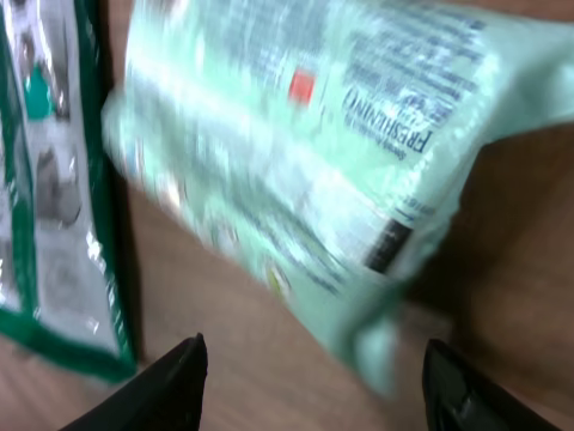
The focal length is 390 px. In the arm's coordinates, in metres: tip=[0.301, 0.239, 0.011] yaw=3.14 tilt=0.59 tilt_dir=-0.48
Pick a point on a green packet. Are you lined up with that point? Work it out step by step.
Green packet: at (306, 113)
Going straight down, the gripper lands at: (355, 319)
Offset right in the image: about -0.002 m
Offset up in the image: about 0.058 m
Image right, in the arm's axes = (cos(yaw), sin(yaw)) = (cos(3.14), sin(3.14)) = (-1.000, 0.002)
Image up, in the arm's axes = (-sin(yaw), cos(yaw)) = (-0.002, -1.000)
Move = offset right * image right + offset up * image up = -0.002 * (-1.000, 0.002) + 0.058 * (-0.002, -1.000) = (0.002, -0.058) m
Target = tip + move = (0.301, 0.239) + (0.002, -0.058) = (0.303, 0.181) m
Length of the move = sqrt(0.002^2 + (-0.058)^2) = 0.058 m
Lined up (within 0.02 m)? 0.058 >= 0.02, so no
